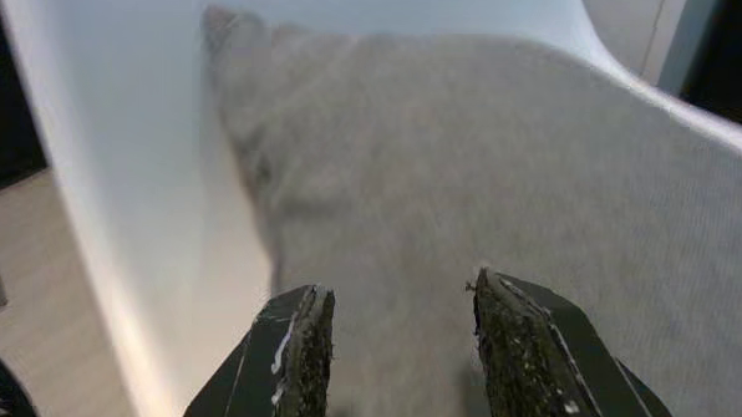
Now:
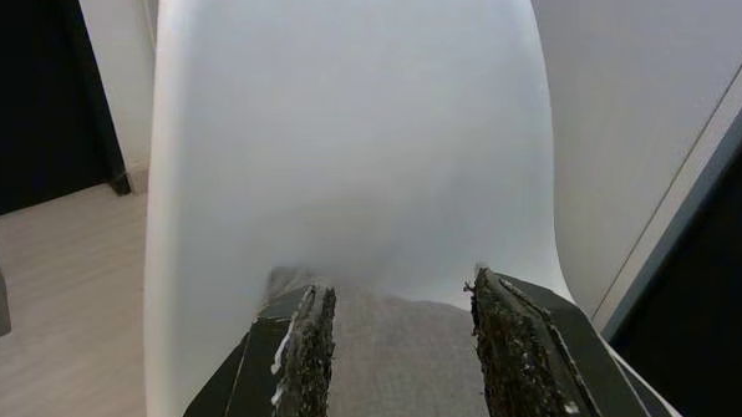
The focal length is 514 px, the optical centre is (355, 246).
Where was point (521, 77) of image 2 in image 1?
out of view
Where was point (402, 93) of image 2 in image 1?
out of view
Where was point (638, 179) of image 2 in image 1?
out of view
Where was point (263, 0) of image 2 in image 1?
out of view
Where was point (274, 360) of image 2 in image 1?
on the gripper
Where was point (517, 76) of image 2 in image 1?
out of view
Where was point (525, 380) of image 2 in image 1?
on the gripper
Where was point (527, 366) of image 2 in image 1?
on the gripper
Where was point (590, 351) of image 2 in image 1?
on the gripper
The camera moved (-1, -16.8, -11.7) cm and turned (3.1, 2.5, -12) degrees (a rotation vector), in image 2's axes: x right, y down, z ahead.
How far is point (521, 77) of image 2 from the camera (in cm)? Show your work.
In image 1: out of view, so can't triangulate
Estimated depth: about 41.6 cm
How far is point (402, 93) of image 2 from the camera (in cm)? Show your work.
In image 1: out of view, so can't triangulate
Estimated depth: about 37.2 cm
